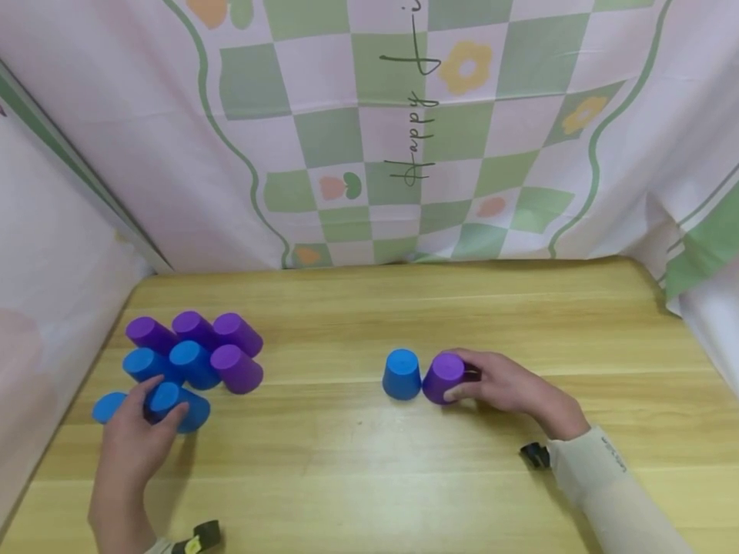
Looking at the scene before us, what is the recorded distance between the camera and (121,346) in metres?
0.649

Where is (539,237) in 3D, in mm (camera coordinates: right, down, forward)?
(292, -76, 627)

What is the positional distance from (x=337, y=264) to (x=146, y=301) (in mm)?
376

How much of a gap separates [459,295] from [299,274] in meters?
0.322

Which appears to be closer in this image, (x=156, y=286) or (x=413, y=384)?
(x=413, y=384)

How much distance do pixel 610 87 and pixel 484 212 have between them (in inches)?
9.88

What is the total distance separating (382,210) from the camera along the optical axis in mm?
614

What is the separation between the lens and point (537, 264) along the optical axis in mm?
720

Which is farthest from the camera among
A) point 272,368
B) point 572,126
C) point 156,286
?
point 156,286

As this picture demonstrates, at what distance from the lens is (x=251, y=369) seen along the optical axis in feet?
1.802

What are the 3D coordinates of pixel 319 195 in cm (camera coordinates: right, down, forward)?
(-8.0, -14.4, 58.5)

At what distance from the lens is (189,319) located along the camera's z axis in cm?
58.3

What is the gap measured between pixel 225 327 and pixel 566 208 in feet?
1.884

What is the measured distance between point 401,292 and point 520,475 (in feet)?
1.190

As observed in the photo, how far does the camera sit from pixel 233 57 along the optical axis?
411mm

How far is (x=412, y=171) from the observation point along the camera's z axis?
21.23 inches

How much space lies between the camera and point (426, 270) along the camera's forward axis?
0.740 metres

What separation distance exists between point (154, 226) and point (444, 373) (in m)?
0.556

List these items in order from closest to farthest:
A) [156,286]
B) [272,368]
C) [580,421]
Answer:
[580,421] < [272,368] < [156,286]

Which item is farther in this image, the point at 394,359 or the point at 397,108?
the point at 394,359

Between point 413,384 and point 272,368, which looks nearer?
point 413,384

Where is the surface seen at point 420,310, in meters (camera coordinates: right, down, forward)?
(0.092, 0.066, 0.661)

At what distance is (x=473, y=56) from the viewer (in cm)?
40.0
